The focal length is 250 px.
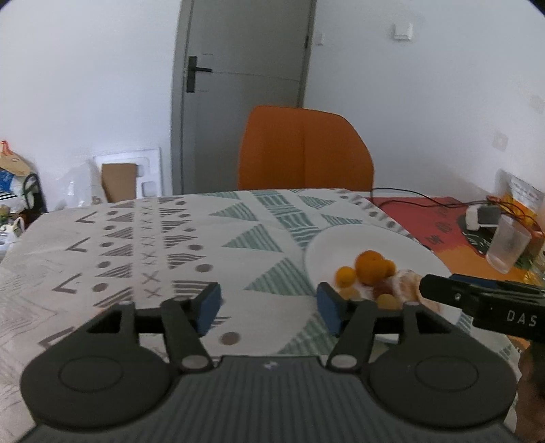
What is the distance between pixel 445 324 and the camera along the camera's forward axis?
0.237 ft

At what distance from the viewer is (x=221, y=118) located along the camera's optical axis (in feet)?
4.90

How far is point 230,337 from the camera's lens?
21.8 centimetres

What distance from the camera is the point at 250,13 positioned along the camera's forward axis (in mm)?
1165

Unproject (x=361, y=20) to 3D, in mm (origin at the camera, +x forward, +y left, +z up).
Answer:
(932, -481, 1093)

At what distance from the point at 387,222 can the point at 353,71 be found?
3.562 feet

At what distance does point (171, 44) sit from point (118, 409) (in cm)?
166.4

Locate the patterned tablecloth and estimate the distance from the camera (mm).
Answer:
(164, 239), 331 mm

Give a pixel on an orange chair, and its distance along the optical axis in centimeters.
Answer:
(307, 153), 79.2 centimeters

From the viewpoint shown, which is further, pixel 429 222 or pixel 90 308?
pixel 429 222

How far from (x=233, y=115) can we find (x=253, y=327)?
1536mm

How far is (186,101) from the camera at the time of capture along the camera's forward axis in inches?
53.26

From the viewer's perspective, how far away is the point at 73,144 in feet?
3.88

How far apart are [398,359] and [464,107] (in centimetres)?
96.6

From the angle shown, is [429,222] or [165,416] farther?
[429,222]

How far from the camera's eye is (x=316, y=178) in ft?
2.66

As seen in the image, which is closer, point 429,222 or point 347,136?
point 429,222

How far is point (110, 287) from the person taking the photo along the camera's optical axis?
0.771 ft

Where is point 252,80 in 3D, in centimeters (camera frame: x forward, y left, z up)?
(142.9, 11.1, 94.4)

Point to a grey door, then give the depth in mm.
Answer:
(245, 68), 1371 mm
